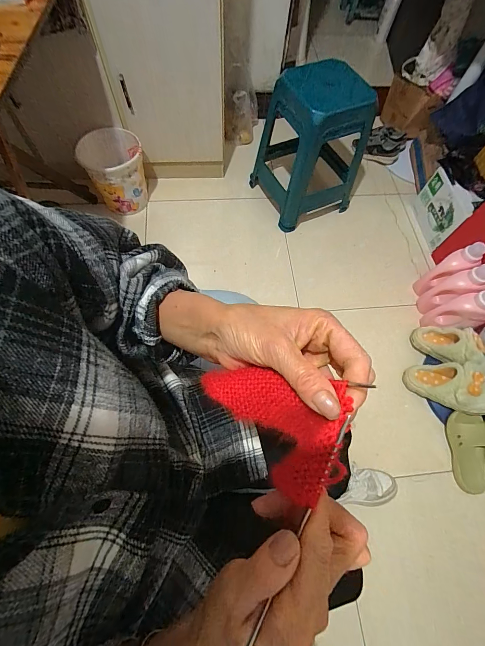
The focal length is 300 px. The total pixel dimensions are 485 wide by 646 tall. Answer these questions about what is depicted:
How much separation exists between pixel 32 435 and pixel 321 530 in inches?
7.29

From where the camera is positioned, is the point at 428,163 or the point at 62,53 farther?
the point at 428,163

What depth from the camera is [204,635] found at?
0.192 m

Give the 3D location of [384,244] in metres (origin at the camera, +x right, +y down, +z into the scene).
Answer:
(0.607, -0.337, 1.283)

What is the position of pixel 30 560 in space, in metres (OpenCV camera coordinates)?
(-0.131, 0.146, 0.185)

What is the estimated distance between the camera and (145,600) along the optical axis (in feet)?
1.066

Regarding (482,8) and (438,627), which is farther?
(482,8)

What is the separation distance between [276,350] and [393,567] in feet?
3.518

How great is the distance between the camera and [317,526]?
6.35 inches

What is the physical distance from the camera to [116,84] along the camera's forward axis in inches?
44.29

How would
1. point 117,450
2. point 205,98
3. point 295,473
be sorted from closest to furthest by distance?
point 295,473 < point 117,450 < point 205,98

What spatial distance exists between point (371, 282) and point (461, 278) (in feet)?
0.996

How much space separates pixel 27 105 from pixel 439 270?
5.556 ft

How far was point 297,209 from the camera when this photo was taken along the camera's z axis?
1.276m

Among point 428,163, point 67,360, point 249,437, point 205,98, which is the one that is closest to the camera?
point 67,360

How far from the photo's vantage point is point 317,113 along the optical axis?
3.188 feet

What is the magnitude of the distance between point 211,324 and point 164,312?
78mm

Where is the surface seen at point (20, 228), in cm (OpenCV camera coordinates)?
(-15.0, -6.4, 20.2)

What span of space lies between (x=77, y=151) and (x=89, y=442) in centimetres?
124.7

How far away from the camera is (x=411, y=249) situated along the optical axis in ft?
4.246

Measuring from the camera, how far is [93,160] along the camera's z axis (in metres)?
1.109

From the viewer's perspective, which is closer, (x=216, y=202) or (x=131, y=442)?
(x=131, y=442)

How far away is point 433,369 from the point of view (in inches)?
40.25
